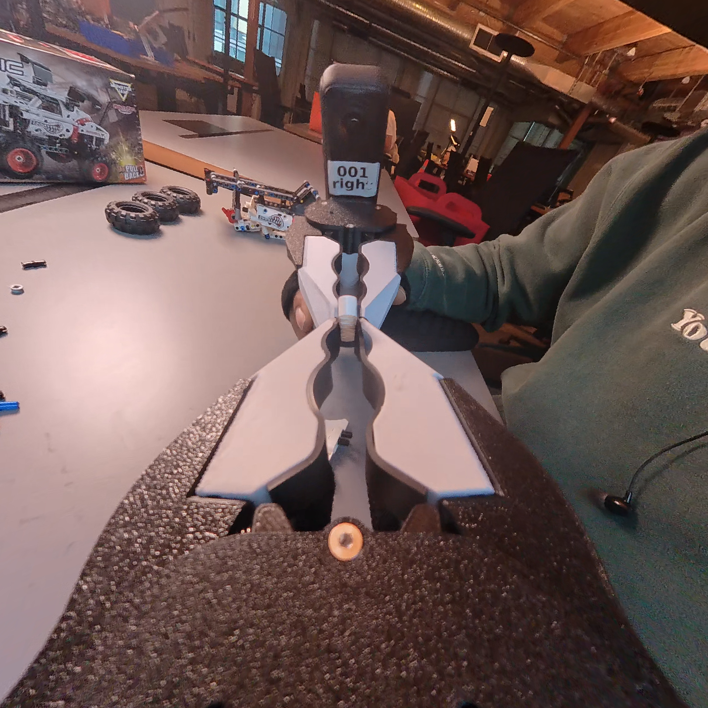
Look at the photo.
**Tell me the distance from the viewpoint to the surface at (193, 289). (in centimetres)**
32.8

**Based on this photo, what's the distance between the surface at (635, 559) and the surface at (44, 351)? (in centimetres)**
42.8

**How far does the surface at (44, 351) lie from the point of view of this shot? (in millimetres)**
218

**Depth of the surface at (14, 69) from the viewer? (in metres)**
0.331

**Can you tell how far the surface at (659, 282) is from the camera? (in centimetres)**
23.3

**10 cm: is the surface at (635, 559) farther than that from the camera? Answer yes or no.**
yes

